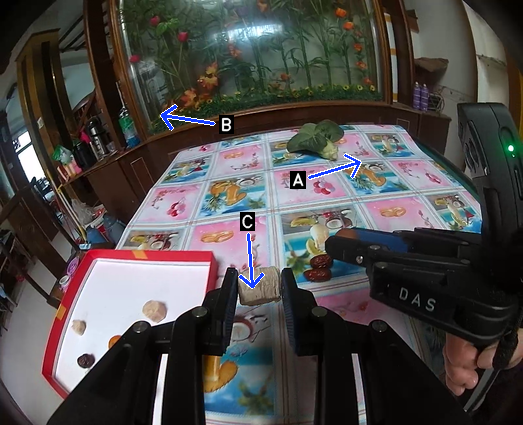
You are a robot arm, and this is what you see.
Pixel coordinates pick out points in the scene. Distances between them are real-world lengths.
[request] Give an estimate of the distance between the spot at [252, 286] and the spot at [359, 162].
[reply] About 42.8 cm.
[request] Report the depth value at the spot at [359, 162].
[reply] About 41.7 cm.
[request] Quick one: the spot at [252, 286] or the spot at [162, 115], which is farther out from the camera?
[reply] The spot at [162, 115].
